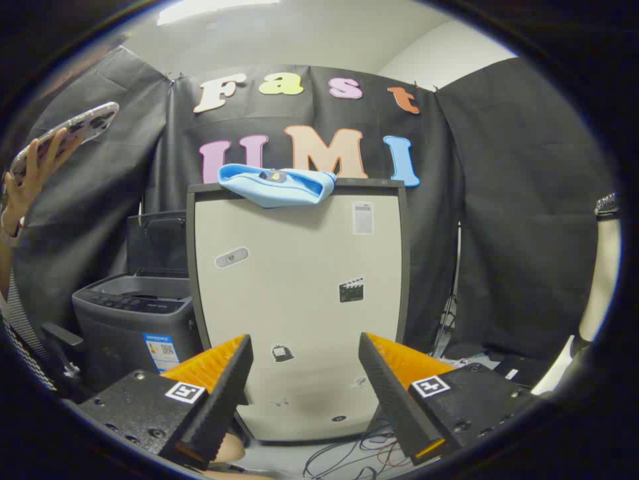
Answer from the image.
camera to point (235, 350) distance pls 0.112 m
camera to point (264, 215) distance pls 0.321 m
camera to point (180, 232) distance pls 0.559 m
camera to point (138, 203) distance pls 0.672 m
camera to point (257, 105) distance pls 0.791 m
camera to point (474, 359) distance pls 0.848 m
